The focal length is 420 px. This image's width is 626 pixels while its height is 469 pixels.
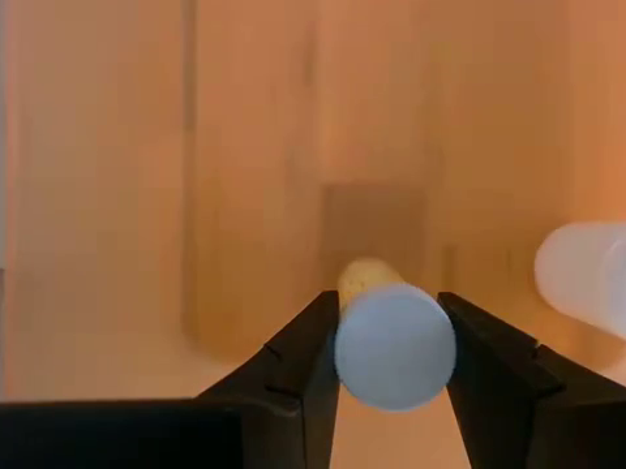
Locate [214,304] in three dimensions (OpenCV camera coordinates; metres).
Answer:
(-0.035, 0.025, 0.158)

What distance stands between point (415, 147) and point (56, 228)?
0.134 m

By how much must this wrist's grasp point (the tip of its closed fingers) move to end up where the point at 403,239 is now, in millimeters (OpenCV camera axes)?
(11, -17, 43)

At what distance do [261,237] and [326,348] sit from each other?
8.1 cm

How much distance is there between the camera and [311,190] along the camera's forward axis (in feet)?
0.503

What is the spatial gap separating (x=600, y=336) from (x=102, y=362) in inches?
7.18

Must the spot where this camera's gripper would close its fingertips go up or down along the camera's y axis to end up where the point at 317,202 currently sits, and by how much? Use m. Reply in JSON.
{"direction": "up", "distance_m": 0.030}

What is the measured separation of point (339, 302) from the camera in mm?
100

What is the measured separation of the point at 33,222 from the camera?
6.48 inches

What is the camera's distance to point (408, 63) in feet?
0.490

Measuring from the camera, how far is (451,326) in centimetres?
8.7

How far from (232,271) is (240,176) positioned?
3.4cm

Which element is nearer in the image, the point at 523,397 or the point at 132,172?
the point at 523,397

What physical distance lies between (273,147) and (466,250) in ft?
0.258

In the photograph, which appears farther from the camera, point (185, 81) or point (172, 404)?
point (185, 81)

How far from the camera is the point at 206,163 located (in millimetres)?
157

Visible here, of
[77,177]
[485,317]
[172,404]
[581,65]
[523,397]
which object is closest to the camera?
[172,404]

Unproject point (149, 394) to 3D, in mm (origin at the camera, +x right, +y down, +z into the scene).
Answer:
(-59, 59, 161)

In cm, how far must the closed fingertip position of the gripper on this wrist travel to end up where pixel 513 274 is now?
6.4

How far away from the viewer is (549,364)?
0.064 meters

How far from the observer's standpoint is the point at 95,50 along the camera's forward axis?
0.161 metres

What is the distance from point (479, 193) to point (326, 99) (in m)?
0.064

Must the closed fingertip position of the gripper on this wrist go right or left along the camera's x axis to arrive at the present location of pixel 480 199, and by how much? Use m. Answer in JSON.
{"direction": "right", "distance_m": 0.039}

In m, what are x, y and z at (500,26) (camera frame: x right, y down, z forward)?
(0.067, -0.075, 0.146)

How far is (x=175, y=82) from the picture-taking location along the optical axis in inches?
6.23

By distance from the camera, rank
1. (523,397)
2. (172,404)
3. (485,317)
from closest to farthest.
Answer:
(172,404)
(523,397)
(485,317)

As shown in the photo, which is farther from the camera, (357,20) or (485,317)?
(357,20)
